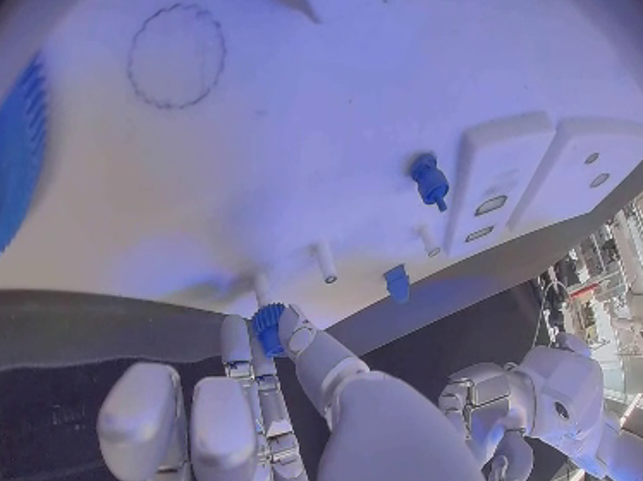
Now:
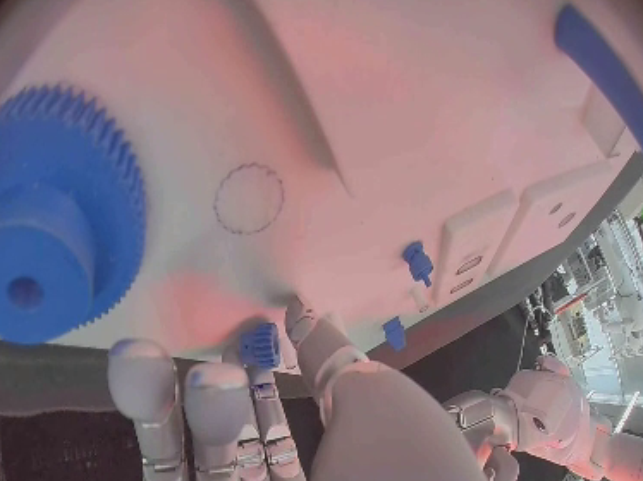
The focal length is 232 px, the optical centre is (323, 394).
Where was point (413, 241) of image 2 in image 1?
[424, 152]
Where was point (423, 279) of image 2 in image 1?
[437, 201]
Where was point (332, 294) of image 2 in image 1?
[317, 217]
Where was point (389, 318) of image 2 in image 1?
[392, 265]
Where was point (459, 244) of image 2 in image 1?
[483, 169]
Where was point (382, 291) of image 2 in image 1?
[383, 223]
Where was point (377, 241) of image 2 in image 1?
[374, 140]
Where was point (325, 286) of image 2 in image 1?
[306, 201]
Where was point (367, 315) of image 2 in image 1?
[364, 256]
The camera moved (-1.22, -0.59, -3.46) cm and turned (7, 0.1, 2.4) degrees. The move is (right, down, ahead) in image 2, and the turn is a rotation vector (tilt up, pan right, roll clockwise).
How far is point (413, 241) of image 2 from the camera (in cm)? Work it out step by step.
Same point in image 1: (424, 152)
Lens distortion: too large to triangulate
Depth by eye ≈ 12.4 cm
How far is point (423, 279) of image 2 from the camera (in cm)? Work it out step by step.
Same point in image 1: (437, 201)
Lens distortion: too large to triangulate
Depth by eye ≈ 13.0 cm
